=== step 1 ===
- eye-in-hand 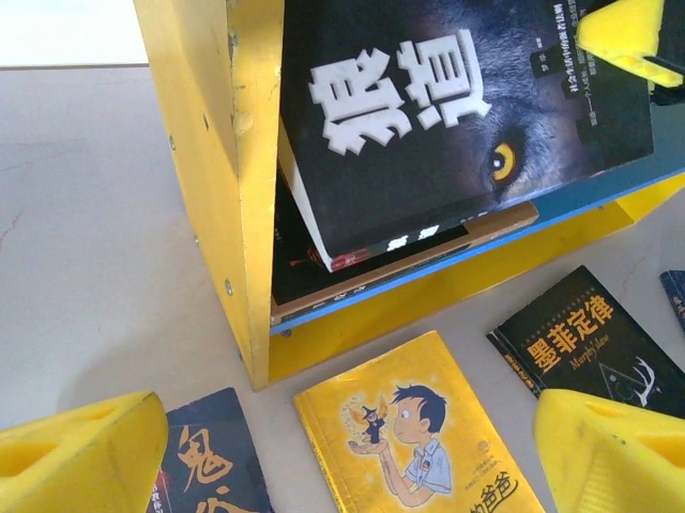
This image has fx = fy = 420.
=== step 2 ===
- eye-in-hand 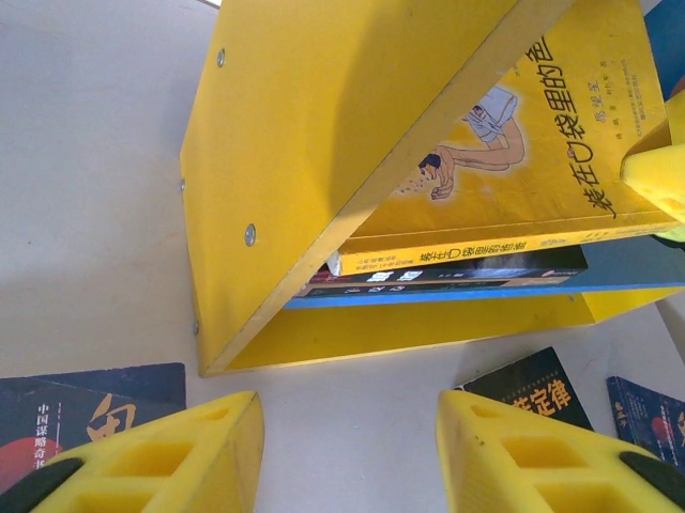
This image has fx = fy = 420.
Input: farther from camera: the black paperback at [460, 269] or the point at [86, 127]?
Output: The point at [86, 127].
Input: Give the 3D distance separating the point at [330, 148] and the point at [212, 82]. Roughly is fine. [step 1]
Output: 8 centimetres.
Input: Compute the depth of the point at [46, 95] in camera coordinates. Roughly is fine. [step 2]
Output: 34 centimetres.
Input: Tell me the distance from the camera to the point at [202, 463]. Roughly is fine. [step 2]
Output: 6 centimetres.
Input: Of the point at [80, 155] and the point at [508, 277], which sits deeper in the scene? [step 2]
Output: The point at [80, 155].
